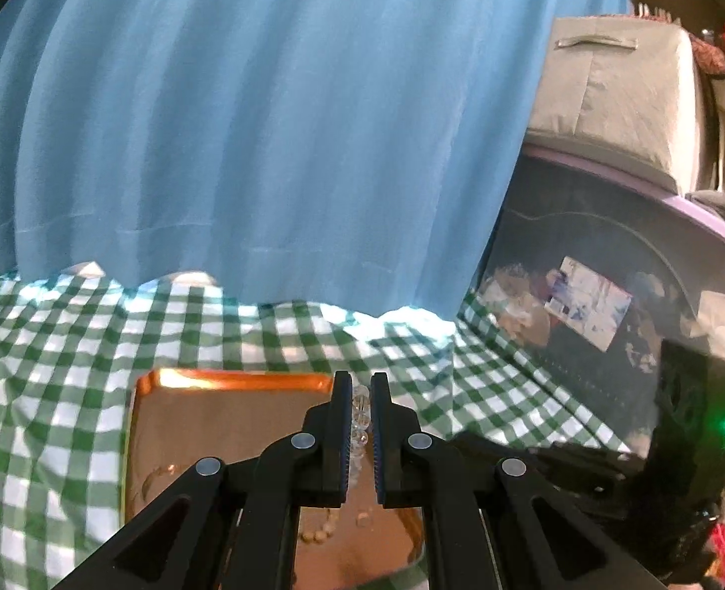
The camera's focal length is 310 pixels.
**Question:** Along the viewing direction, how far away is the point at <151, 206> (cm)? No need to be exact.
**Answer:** About 36 cm from the camera.

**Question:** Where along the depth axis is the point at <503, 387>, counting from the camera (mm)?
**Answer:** It's 485 mm away.

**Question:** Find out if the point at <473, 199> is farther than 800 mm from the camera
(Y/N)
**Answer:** N

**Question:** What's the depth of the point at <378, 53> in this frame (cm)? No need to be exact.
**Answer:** Its depth is about 34 cm.

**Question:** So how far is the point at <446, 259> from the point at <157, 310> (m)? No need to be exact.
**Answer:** roughly 0.51 m

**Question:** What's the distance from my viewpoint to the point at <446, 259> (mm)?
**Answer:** Maybe 569 mm.

